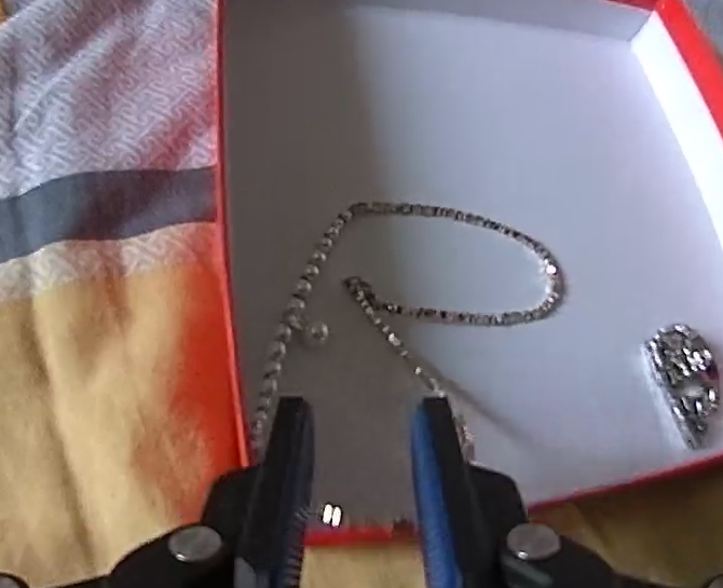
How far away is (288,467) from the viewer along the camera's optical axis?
0.098 m

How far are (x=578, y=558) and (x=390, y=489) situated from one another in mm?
104

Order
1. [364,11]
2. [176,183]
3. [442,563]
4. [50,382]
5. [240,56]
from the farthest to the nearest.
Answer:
1. [364,11]
2. [240,56]
3. [176,183]
4. [50,382]
5. [442,563]

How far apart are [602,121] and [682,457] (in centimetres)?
14.2

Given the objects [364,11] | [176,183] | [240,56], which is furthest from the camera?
[364,11]

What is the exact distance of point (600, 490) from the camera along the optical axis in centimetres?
16.8

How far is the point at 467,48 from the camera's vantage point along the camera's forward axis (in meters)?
0.259

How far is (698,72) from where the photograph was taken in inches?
9.88

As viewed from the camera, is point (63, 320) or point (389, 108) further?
point (389, 108)

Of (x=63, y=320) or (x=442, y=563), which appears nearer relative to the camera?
(x=442, y=563)

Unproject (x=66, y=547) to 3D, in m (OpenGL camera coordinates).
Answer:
(-0.072, -0.063, -0.143)

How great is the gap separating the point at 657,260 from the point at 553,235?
0.046 m

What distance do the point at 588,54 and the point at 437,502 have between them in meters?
0.251

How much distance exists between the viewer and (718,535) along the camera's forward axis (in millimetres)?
184

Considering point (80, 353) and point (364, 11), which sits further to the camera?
point (364, 11)

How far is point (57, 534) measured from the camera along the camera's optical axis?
14.5cm

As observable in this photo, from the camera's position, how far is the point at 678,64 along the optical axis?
262 millimetres

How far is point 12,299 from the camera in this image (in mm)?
170

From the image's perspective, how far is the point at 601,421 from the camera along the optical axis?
19.9cm

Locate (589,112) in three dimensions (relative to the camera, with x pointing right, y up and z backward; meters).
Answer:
(0.096, 0.075, -0.261)

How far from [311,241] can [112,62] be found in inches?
4.04

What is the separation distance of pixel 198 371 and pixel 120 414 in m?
0.024

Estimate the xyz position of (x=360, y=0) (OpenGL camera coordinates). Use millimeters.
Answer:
(0, 118, -249)
